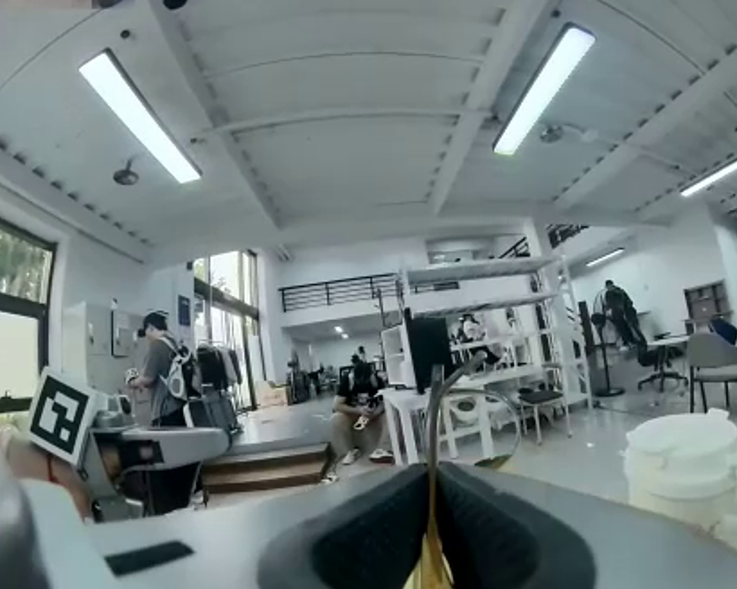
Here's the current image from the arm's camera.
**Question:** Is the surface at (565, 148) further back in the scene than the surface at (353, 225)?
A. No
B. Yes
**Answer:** A. No

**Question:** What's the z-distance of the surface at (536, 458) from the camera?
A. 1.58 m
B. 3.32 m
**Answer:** A. 1.58 m

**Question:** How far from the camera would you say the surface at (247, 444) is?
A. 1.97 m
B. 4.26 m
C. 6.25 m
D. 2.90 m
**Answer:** D. 2.90 m

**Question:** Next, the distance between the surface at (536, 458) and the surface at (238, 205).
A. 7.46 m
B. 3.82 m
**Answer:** B. 3.82 m

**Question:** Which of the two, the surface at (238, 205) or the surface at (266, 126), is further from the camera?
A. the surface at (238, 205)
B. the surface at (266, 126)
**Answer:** A. the surface at (238, 205)

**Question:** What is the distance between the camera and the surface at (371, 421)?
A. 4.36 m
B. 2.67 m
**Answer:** B. 2.67 m

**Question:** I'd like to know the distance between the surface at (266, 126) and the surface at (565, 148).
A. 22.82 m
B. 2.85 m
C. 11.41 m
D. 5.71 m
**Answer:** B. 2.85 m

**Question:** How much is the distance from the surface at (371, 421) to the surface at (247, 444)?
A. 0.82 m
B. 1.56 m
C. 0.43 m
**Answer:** B. 1.56 m

